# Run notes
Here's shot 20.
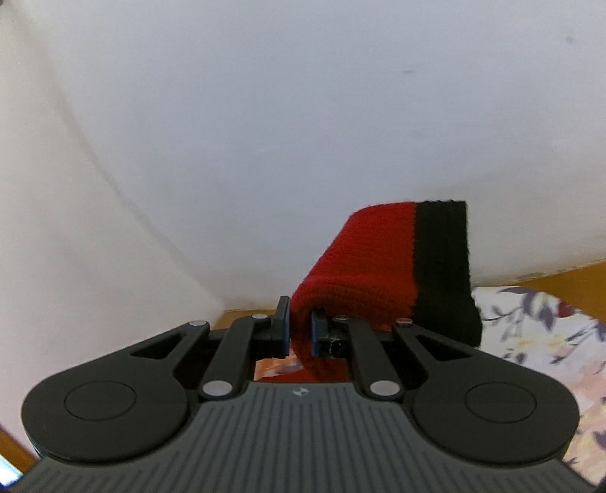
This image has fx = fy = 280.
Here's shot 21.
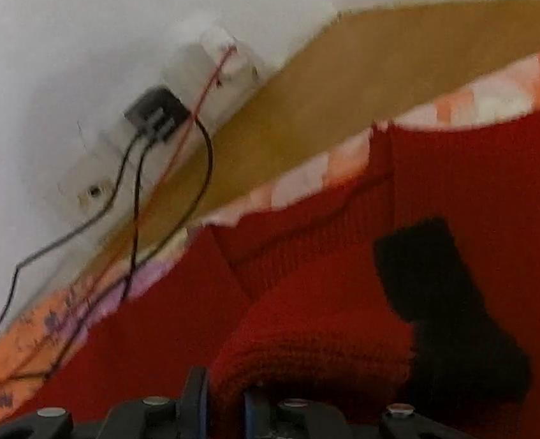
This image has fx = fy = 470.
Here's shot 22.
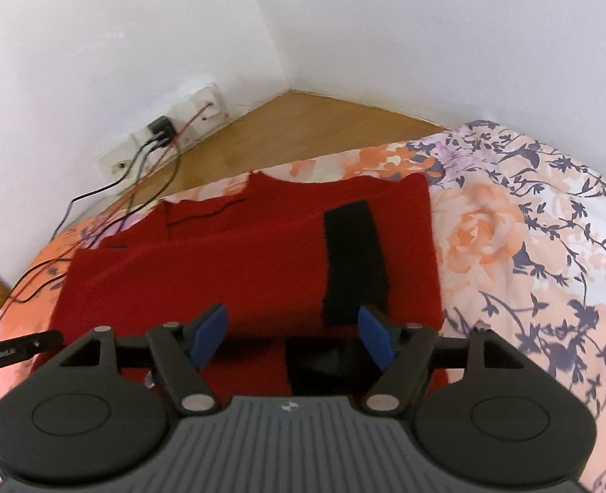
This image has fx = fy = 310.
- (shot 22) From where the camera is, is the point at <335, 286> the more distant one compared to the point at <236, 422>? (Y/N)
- Y
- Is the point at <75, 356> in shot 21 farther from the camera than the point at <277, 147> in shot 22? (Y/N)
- N
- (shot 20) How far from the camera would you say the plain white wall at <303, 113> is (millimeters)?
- 284 mm
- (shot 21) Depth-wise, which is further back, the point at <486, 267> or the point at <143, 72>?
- the point at <143, 72>
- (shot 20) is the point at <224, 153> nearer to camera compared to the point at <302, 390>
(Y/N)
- N
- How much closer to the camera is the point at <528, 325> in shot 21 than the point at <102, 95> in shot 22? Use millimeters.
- 265 mm
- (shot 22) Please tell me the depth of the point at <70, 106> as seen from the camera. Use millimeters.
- 393 mm
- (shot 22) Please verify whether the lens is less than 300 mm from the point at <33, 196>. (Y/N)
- N
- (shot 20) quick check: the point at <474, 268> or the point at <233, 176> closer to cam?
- the point at <474, 268>
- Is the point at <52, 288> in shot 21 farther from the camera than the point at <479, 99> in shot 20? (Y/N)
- Y
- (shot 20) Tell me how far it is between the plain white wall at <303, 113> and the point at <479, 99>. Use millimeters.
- 180 mm
